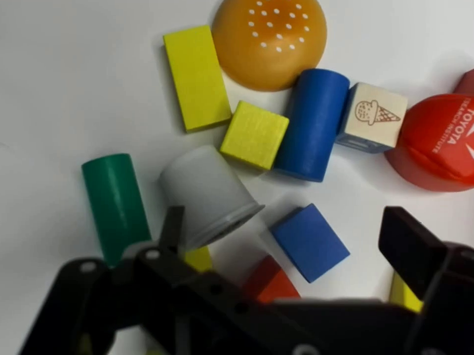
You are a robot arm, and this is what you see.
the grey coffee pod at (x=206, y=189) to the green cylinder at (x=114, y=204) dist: 53 mm
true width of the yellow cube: 32 mm
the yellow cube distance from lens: 212 mm
